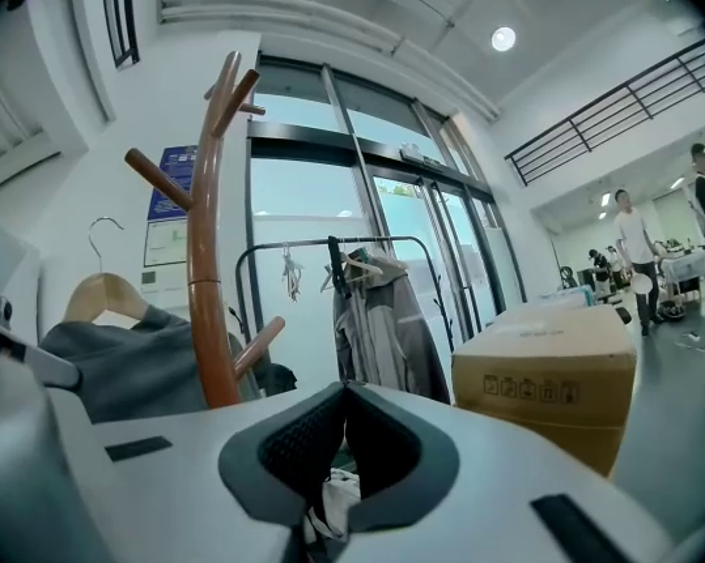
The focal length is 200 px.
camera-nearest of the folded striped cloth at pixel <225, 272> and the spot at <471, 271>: not in frame
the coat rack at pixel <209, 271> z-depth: 0.16 metres
